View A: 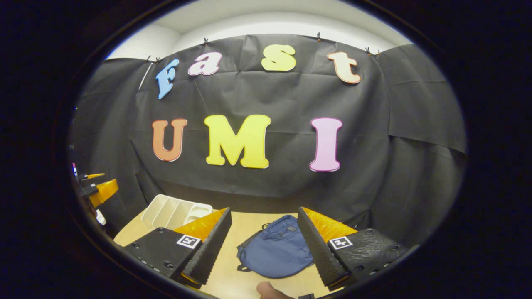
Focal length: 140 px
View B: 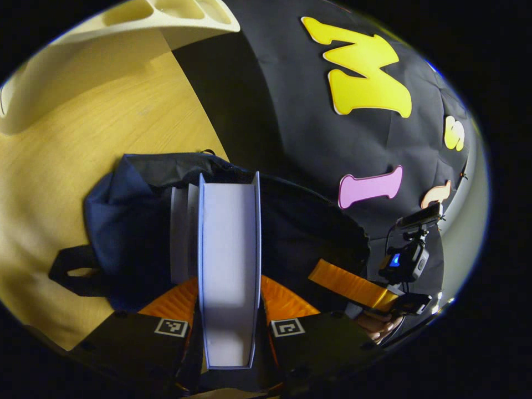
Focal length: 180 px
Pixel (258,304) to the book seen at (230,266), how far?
0.036 m.
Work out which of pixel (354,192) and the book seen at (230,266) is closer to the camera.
The book seen at (230,266).
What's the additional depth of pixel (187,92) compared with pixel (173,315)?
0.237 m.
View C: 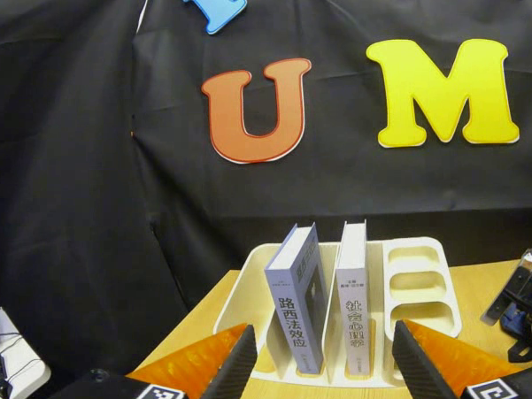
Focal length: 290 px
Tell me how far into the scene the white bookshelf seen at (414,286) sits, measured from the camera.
0.360 m.
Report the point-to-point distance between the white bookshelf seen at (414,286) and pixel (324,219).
0.310 m.
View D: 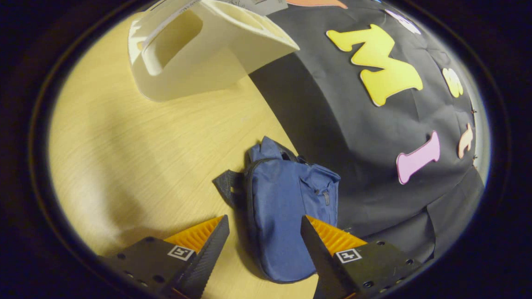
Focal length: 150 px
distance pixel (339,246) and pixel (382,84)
0.578 m.
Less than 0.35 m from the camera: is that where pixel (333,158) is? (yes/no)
No.
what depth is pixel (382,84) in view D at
0.359 m.
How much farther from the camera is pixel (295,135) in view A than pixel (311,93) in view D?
0.201 m.
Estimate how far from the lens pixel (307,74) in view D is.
0.410 m.
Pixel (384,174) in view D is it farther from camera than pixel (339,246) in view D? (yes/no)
Yes.
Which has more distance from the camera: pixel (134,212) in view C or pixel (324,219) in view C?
Pixel (134,212) in view C.
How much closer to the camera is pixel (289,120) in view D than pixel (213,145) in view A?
0.188 m.
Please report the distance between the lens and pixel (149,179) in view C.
0.804 m.
